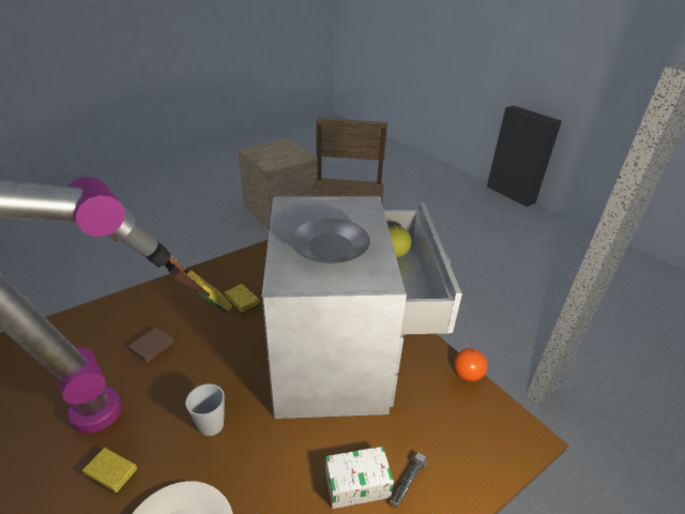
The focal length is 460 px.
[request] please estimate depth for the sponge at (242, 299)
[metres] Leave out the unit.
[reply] 1.378
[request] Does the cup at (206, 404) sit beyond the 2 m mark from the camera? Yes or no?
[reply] no
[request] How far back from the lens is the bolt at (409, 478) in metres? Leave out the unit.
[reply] 0.959
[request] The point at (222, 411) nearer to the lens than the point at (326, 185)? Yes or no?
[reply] yes
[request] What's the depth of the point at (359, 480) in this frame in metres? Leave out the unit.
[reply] 0.912
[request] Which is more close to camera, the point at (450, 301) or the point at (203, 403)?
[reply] point at (450, 301)
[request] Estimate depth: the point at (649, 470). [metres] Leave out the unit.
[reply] 1.925
